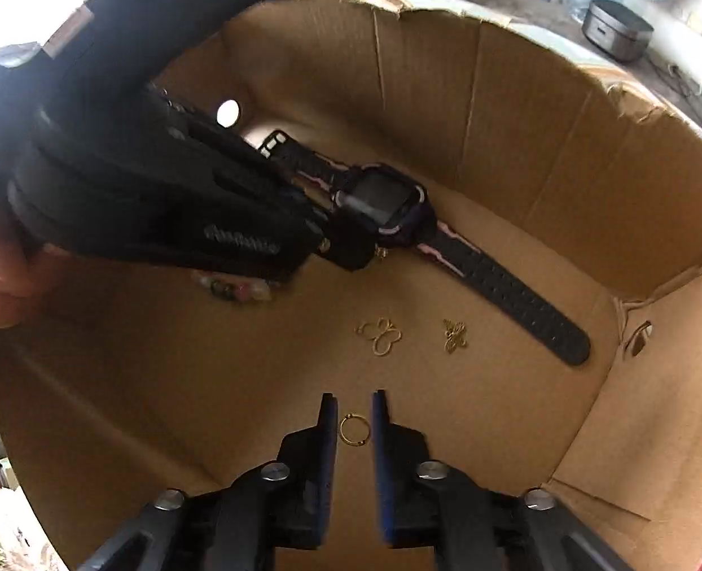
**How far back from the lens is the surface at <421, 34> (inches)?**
4.4 in, roughly.

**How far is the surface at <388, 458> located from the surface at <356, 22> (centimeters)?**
It's about 16.6 cm.

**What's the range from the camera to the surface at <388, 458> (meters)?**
0.076 m or so.

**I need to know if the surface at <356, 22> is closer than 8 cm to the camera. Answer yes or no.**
No

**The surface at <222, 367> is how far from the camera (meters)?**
Maybe 0.169 m.

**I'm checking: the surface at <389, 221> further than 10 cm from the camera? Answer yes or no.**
Yes

